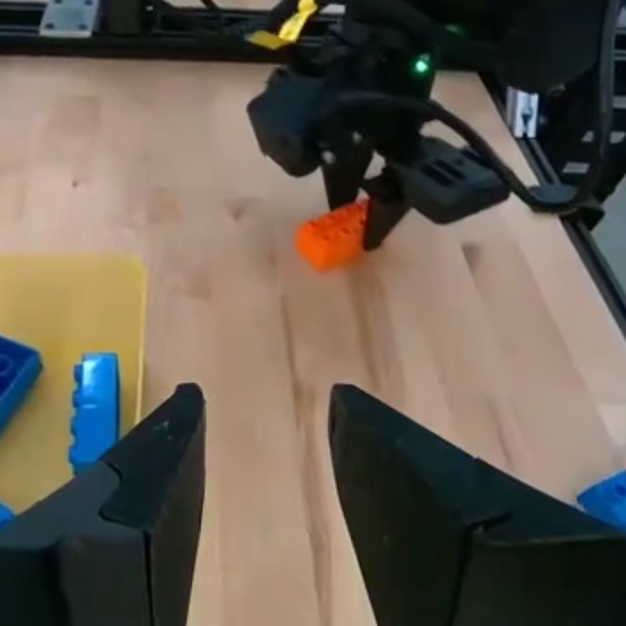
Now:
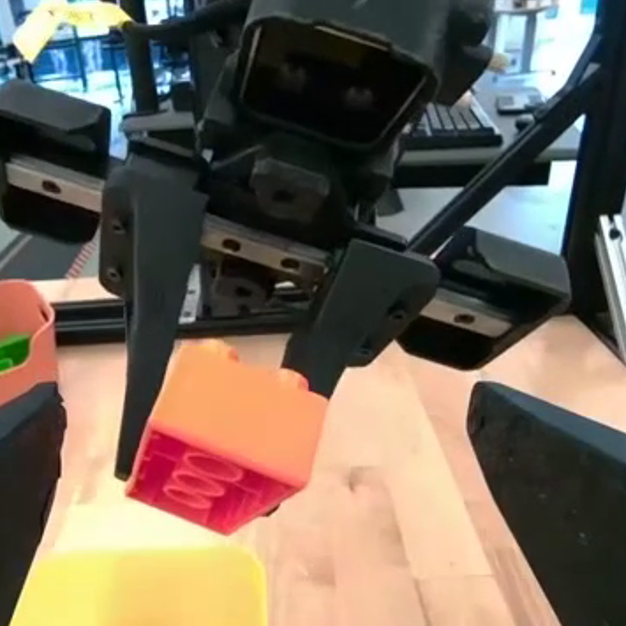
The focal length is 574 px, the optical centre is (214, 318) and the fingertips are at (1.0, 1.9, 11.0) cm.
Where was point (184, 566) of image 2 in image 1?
[72, 270]
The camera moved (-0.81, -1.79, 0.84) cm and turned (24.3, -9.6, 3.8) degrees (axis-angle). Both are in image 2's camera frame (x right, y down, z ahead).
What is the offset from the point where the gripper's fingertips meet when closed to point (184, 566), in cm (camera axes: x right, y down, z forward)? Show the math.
Same point in image 1: (72, 270)
Lens distortion: small, but the shift is too small to rely on once the turn is undone
Depth ≈ 29.8 cm
Right of the camera = (x − centre x) × depth / focal length = (184 − 214) × 29.8 / 574 = -1.6 cm
Down from the camera = (y − centre y) × depth / focal length = (566 − 318) × 29.8 / 574 = 12.9 cm
Offset = (right, down, depth) − fingertips = (-1.6, 12.9, 29.8) − (1.0, 1.9, 11.0) = (-2.6, 11.0, 18.8) cm
Is that point where the fingertips would close? no
